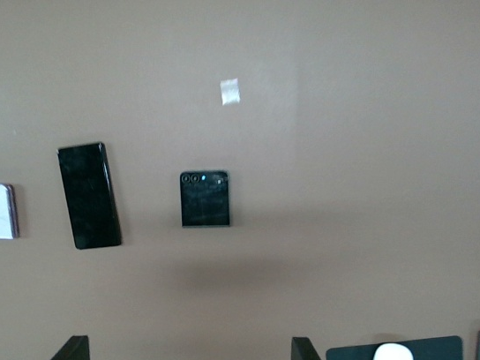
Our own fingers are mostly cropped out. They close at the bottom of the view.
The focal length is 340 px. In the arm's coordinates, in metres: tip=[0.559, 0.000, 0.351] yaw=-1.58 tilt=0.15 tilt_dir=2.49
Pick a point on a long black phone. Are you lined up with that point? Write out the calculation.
Long black phone: at (83, 163)
Where the gripper would land: (226, 209)
Offset right in the picture: about -0.211 m
Offset up in the picture: about 0.070 m
Picture right, in the arm's axes = (cos(yaw), sin(yaw)) = (cos(-1.58), sin(-1.58)) = (-0.009, -1.000)
Picture up, in the arm's axes = (-sin(yaw), cos(yaw)) = (1.000, -0.009)
Move = offset right * picture right + offset up * picture up = -0.211 * (-0.009, -1.000) + 0.070 * (1.000, -0.009) = (0.072, 0.210) m
Goal = tip + move = (0.559, 0.000) + (0.072, 0.210) = (0.631, 0.210) m
Distance to move = sqrt(0.072^2 + 0.210^2) = 0.222 m
Lined up (within 0.02 m)? 0.222 >= 0.02, so no
